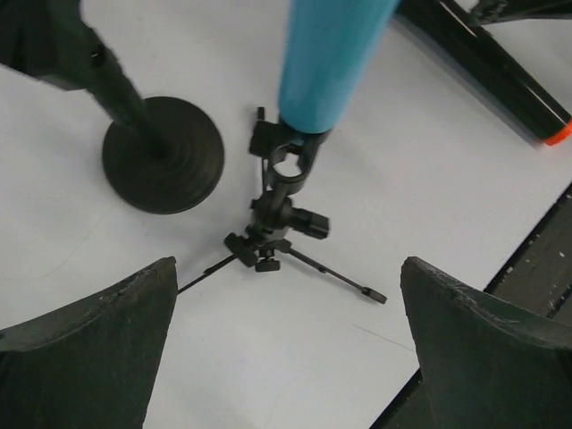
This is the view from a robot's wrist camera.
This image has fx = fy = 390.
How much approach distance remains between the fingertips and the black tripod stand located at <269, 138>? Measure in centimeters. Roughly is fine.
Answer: About 6cm.
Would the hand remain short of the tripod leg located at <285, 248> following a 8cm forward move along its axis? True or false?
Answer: True.
